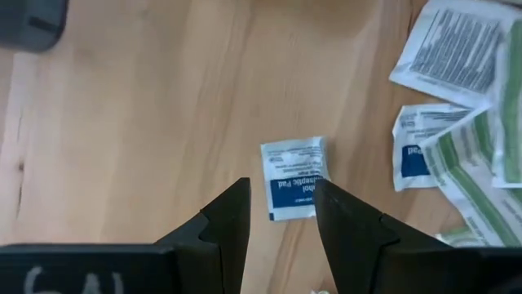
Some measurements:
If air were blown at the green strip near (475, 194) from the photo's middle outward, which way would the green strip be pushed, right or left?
right

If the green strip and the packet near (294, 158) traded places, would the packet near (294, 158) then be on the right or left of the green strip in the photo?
right

